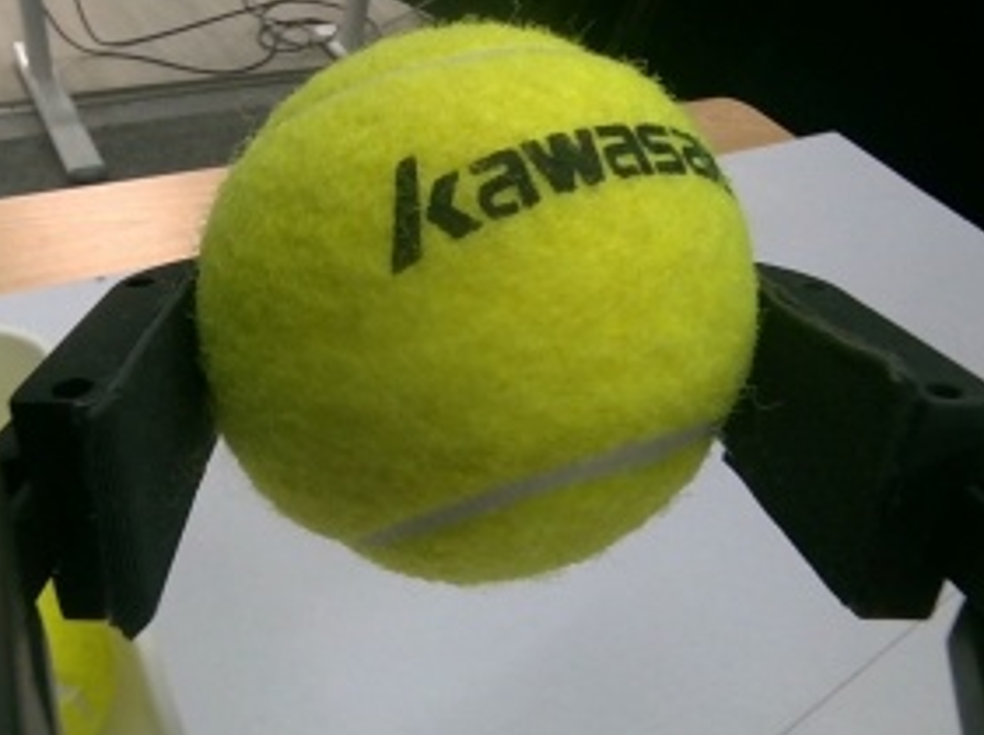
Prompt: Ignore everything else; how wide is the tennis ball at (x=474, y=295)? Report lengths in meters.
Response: 0.063

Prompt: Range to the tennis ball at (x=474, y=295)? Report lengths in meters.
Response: 0.074

